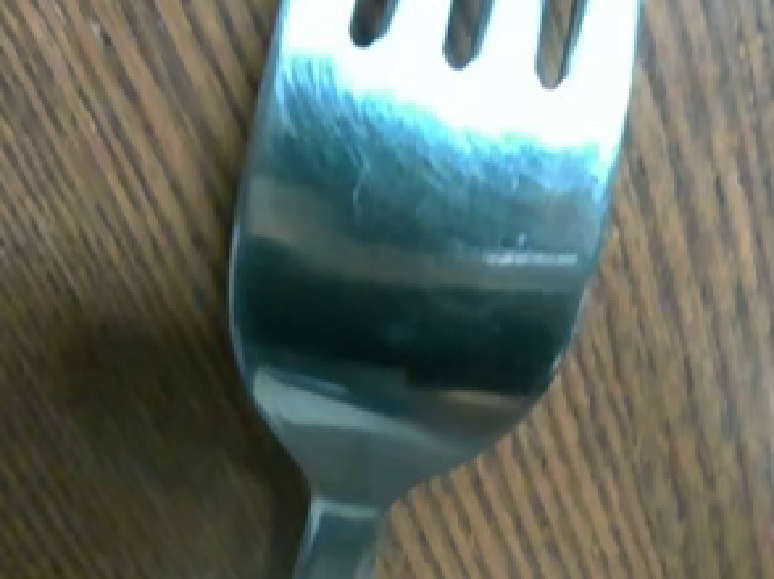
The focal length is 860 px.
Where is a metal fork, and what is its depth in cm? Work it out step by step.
Pixel: (430, 167)
Opposite edges: (233, 327), (549, 381)
Span in the image = sqrt((549 - 233)^2 + (381 - 327)^2) = 321 px
Physical span ≈ 2.7 cm
Depth = focal length * physical span / span in the image = 860 * 2.7 / 321 = 7.2 cm
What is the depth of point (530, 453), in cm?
8.8
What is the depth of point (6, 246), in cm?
7.8
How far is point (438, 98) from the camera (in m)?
0.07
